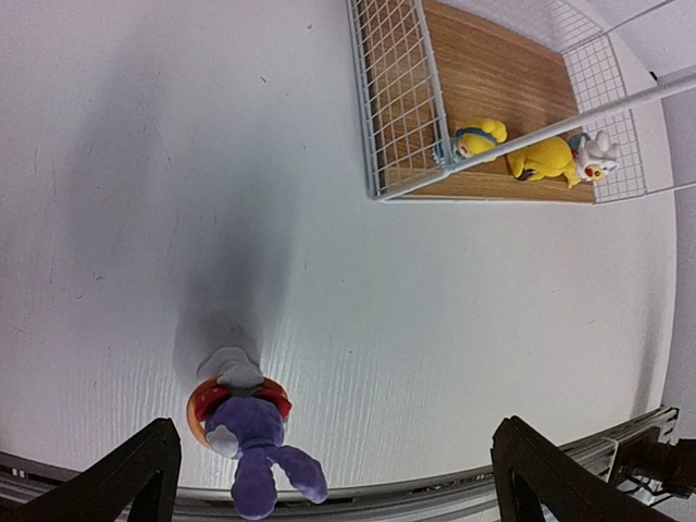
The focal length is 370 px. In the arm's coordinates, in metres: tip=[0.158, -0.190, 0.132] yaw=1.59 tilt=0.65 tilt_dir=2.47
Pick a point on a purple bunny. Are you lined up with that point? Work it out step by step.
Purple bunny: at (245, 430)
Going straight down, the gripper lands at: (259, 369)
Offset right in the image ≈ -0.014 m
Offset up in the image ≈ -0.019 m
Image right, in the arm's axes = (cos(yaw), sin(yaw)) = (cos(1.59), sin(1.59)) = (-0.019, 1.000)
Image up, in the arm's axes = (-sin(yaw), cos(yaw)) = (-1.000, -0.019)
Move = offset right × image right + offset up × image up = -0.014 × (-0.019, 1.000) + (-0.019) × (-1.000, -0.019) = (0.019, -0.014) m
Target = tip + move = (0.158, -0.190) + (0.019, -0.014) = (0.177, -0.204) m
Length of the move = √(0.019² + (-0.014)²) = 0.024 m
Lined up (within 0.02 m)? 0.024 ≥ 0.02, so no
